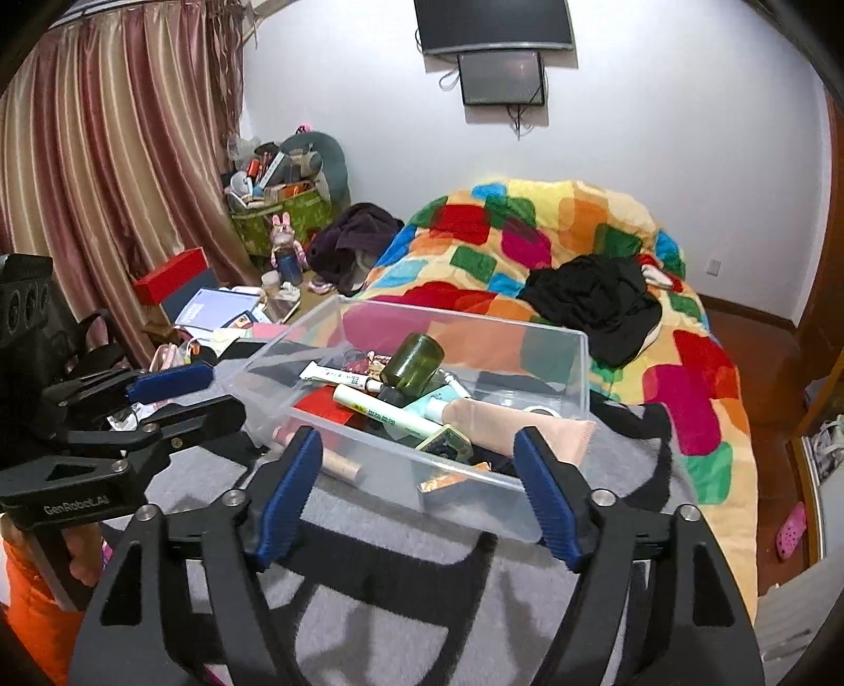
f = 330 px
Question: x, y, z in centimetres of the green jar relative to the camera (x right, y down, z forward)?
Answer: (0.0, 1.1, 28.2)

